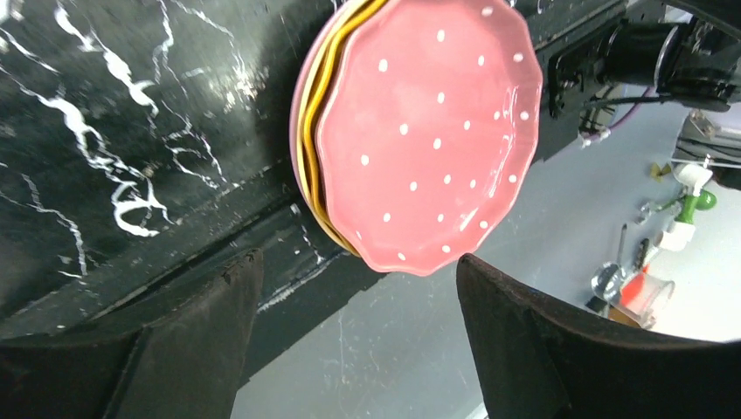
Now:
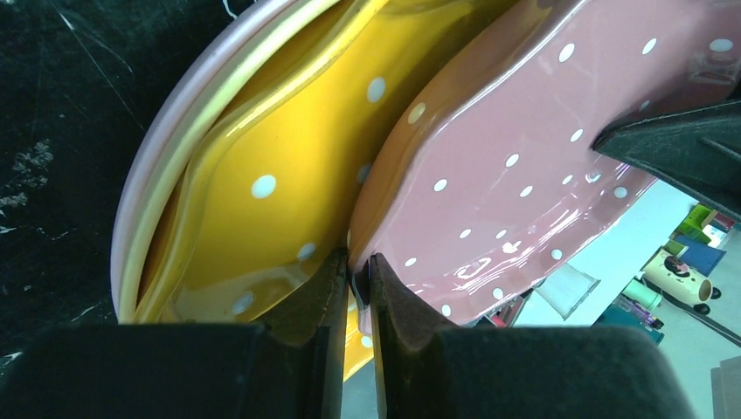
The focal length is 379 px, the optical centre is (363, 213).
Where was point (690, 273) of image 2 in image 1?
out of view
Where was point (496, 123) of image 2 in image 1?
[474, 60]
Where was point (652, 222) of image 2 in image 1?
out of view
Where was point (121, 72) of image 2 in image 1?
[296, 40]
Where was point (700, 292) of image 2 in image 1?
out of view
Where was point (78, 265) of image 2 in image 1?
[267, 137]
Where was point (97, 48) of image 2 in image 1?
[289, 29]
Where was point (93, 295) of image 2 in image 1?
[270, 159]
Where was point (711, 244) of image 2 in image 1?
out of view
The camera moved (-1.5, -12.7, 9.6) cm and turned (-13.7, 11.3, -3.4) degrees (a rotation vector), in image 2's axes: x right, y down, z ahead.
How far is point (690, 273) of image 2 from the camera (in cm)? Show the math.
Match in image 1: out of view, so can't triangulate
Depth ≈ 244.4 cm
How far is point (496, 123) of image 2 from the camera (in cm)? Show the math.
Match in image 1: (474, 60)
Lens distortion: small
With the camera's turn undone = (474, 60) rotated by (13.7, -11.3, 3.4) degrees = (418, -44)
Parallax in y = -44 − 123 = -167 px
Pixels from centre = -44 − 213 = -257 px
Depth = (focal length × move down − pixels from centre × move ahead) / parallax = (379 × (-12.7) − (-257) × 9.6) / (-167) = (-4813.3 − (-2467.2)) / (-167) = -2346.1 / (-167) = 14.0 cm
